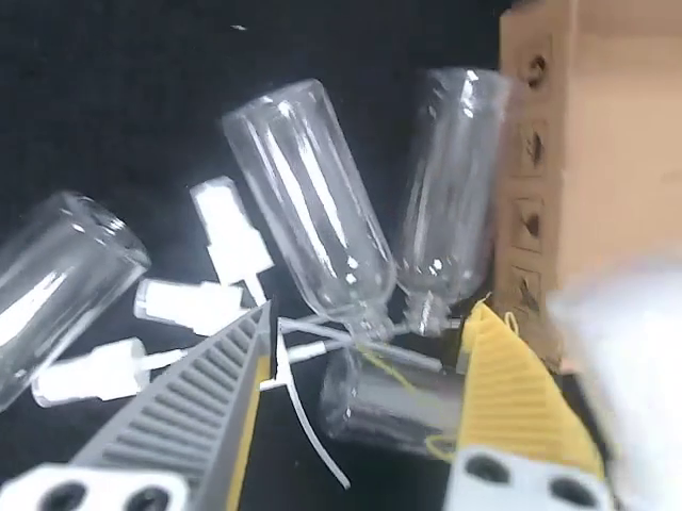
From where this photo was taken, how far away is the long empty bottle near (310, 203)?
Roughly 0.186m.
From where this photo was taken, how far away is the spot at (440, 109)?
Roughly 0.196m.
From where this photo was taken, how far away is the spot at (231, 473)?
Roughly 0.092m.
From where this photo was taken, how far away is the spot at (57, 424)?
Roughly 0.219m.
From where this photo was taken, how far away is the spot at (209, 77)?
Roughly 0.209m.
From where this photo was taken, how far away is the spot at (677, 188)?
Roughly 0.255m.
